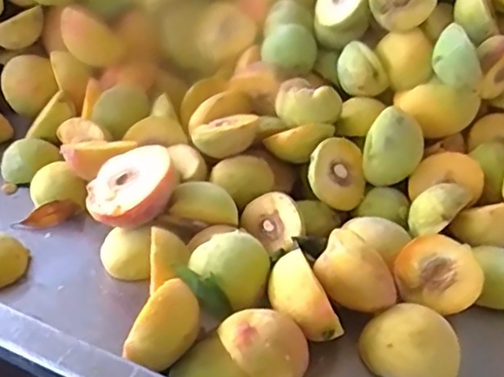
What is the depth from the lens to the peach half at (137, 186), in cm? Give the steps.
Edges: (86, 186), (176, 186)
Real size across the view ≈ 7.1 cm
Apparent size = 176 − 86 = 90 px
Focal length ≈ 610 px
Distance = focal length × real size / apparent size = 610 × 7.1 / 90 = 48.1 cm
